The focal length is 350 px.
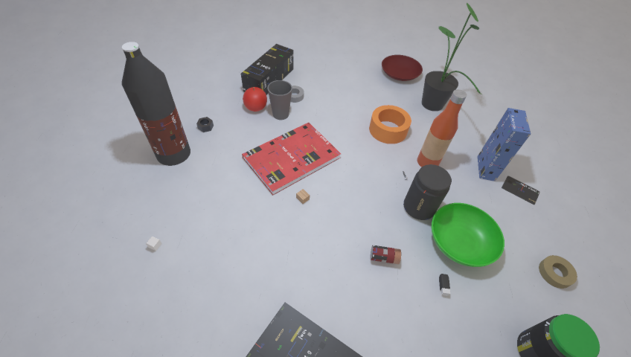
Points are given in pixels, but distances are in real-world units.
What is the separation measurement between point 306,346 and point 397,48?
1.080 meters

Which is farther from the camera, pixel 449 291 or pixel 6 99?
pixel 6 99

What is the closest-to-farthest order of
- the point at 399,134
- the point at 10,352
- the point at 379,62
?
the point at 10,352, the point at 399,134, the point at 379,62

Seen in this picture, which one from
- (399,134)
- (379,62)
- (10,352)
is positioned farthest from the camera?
(379,62)

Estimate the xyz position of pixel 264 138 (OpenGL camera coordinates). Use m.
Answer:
(-0.143, 0.112, -0.969)

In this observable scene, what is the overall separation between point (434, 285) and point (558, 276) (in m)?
0.269

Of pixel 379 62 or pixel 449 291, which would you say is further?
pixel 379 62

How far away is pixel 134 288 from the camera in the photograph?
0.694 metres

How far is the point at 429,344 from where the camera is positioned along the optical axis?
658 mm

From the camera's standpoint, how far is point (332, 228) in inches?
31.60

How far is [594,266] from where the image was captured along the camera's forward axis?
77.7cm

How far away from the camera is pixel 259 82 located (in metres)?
1.017

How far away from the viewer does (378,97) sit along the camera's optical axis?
110.6cm

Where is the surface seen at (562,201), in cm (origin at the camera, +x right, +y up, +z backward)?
(63.2, -6.0, -88.5)

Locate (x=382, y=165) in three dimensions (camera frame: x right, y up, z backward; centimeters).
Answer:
(17.9, 3.5, -93.0)

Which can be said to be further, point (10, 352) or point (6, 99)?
point (6, 99)

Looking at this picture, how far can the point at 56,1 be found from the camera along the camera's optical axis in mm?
1371

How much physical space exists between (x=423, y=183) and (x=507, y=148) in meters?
0.254

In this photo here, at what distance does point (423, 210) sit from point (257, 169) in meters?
0.416

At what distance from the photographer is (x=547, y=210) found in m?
0.866

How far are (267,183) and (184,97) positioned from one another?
1.439ft

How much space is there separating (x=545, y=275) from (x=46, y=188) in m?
1.161

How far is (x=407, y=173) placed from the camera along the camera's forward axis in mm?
917
